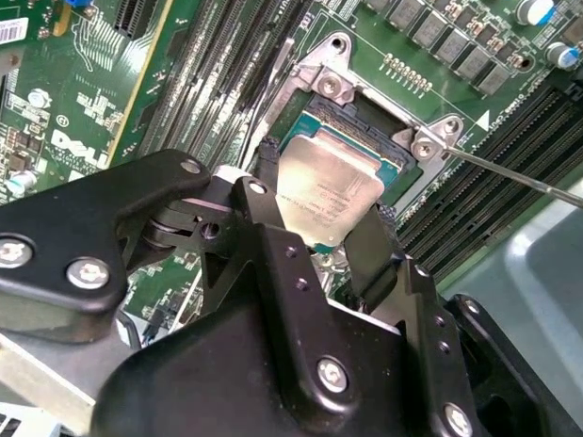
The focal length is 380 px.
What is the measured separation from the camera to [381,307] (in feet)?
0.382

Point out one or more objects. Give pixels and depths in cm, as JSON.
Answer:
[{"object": "cpu", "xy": [334, 175], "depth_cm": 14.3}]

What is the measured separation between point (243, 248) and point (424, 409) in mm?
52

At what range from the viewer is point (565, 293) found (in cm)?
14.7

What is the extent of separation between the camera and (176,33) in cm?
12.2

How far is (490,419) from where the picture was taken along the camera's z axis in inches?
3.59

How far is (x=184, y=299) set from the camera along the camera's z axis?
0.216 meters

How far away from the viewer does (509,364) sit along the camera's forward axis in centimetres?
9.4

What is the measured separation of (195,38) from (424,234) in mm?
130

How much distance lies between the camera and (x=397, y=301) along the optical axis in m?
0.108

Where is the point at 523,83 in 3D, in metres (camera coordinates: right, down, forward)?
(0.087, -0.051, 0.140)

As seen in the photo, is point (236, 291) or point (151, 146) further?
point (151, 146)

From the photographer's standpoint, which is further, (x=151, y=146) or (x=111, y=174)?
(x=151, y=146)

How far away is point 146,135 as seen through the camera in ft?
0.511

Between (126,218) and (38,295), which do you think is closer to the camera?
(38,295)

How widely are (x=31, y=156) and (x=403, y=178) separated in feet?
0.555

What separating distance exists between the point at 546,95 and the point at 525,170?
0.031m

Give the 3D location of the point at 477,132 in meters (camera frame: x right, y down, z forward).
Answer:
(0.076, -0.035, 0.151)
